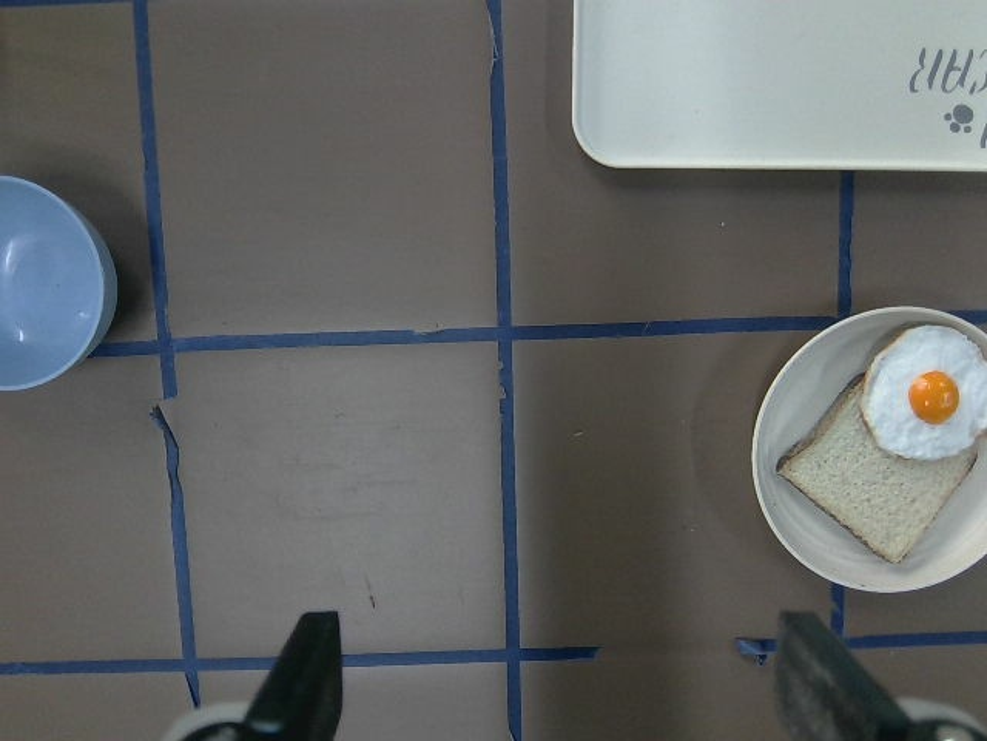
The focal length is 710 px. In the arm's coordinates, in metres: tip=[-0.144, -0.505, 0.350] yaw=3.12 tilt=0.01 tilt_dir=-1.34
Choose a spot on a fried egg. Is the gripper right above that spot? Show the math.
Fried egg: pixel (922, 402)
Spot straight below the gripper: (516, 405)
Error right in the image: about 0.273 m
Error up in the image: about 0.005 m
Image right, in the arm's axes = (cos(yaw), sin(yaw)) = (cos(3.12), sin(3.12)) = (-1.000, 0.022)
Image up, in the arm's axes = (-sin(yaw), cos(yaw)) = (-0.022, -1.000)
Move = error right * image right + error up * image up = 0.273 * (-1.000, 0.022) + 0.005 * (-0.022, -1.000) = (-0.273, 0.001) m
Target = tip + move = (-0.144, -0.505) + (-0.273, 0.001) = (-0.417, -0.504) m
Distance to move = sqrt((-0.273)^2 + 0.001^2) = 0.273 m
Lined up (within 0.02 m)? 0.273 >= 0.02, so no
